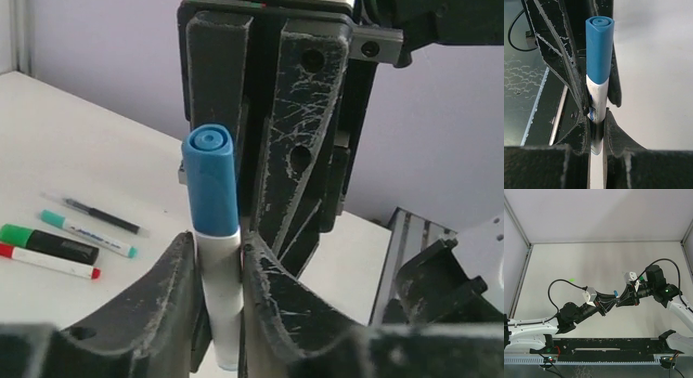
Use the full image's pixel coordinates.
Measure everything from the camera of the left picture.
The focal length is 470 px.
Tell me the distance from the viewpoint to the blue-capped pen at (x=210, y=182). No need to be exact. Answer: 11 centimetres
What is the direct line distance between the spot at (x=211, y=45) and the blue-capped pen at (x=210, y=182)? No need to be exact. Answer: 6 centimetres
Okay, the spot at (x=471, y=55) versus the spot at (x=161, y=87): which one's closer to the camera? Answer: The spot at (x=471, y=55)
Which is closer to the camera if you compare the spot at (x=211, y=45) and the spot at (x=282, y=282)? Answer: The spot at (x=282, y=282)
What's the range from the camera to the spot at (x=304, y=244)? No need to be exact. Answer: 20 centimetres
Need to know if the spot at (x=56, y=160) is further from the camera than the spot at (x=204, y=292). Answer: Yes
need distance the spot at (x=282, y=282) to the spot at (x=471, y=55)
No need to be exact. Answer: 61 centimetres
